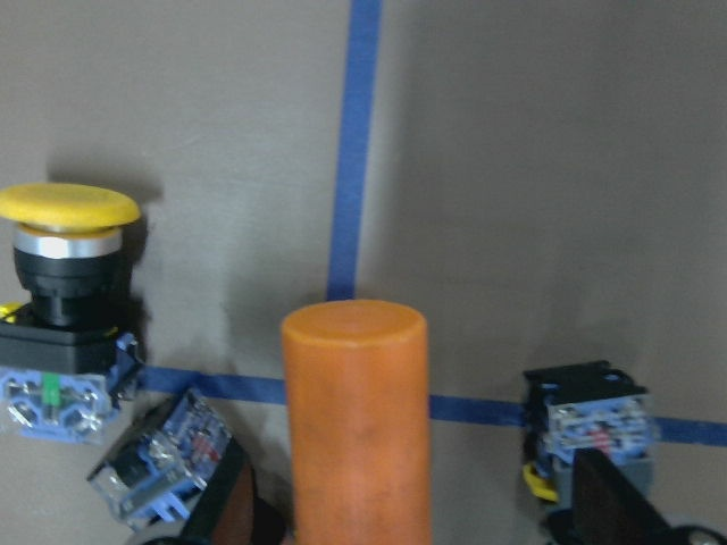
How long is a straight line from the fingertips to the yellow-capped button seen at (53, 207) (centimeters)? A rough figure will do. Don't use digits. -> Thirteen centimetres
